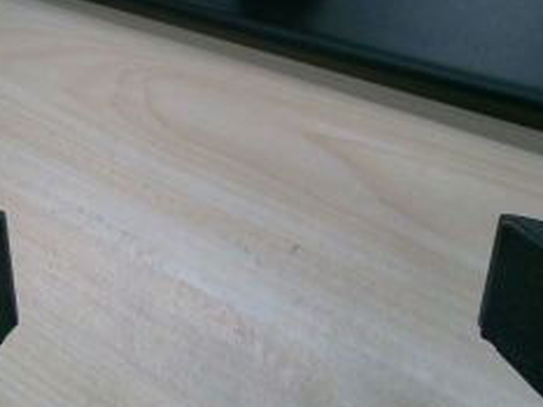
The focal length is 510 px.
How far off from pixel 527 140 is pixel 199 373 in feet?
0.42

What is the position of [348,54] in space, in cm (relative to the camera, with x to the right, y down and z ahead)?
(2.7, -5.4, 18.6)

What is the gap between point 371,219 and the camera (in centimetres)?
15.8

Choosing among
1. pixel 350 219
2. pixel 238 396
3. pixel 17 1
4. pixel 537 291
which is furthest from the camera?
pixel 17 1

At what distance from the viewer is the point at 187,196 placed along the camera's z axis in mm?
165

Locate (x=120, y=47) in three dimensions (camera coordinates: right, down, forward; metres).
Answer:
(-0.067, -0.069, 0.214)

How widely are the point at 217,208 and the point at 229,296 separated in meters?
0.03

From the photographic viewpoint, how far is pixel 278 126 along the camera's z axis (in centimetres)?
18.2

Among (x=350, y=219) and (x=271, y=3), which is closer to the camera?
(x=350, y=219)

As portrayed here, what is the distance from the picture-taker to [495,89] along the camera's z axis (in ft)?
0.56

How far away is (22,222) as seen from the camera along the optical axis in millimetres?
159

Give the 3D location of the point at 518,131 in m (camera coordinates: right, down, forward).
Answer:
(0.080, -0.024, 0.178)

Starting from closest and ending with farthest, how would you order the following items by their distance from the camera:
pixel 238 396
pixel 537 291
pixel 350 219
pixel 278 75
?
1. pixel 537 291
2. pixel 238 396
3. pixel 350 219
4. pixel 278 75

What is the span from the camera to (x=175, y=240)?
154mm

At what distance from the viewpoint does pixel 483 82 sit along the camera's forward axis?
0.17 meters

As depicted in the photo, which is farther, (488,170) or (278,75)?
(278,75)

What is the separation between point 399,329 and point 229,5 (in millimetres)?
150

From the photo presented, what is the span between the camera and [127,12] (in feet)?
0.76

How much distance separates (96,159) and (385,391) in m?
0.12

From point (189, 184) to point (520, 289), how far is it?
0.11m

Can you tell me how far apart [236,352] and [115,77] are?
127 mm

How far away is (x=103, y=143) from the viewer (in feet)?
0.59

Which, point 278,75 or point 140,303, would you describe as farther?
point 278,75
